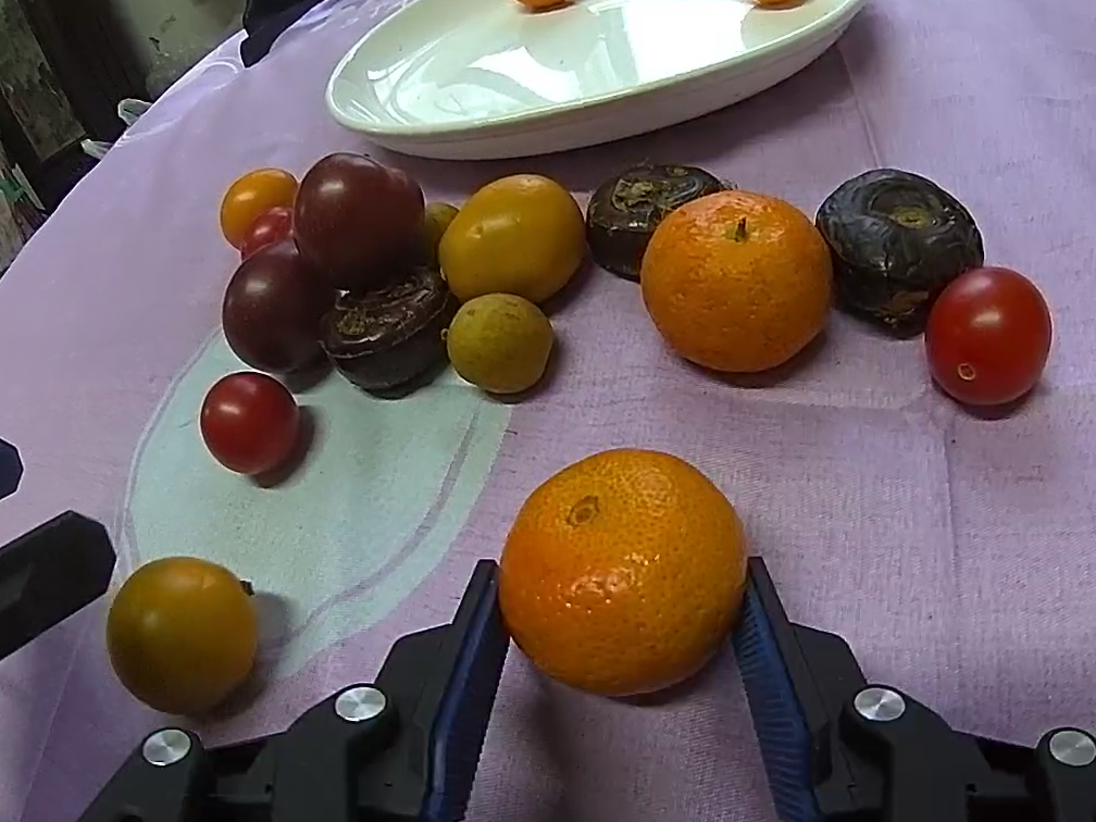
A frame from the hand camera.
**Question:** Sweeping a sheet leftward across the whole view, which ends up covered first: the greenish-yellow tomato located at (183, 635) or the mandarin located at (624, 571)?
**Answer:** the mandarin

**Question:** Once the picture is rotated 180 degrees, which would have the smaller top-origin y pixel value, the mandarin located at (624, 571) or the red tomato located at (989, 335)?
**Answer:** the mandarin

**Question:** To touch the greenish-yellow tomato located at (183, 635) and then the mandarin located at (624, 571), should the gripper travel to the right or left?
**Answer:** right

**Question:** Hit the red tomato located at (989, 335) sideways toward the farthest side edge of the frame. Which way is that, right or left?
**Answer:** left

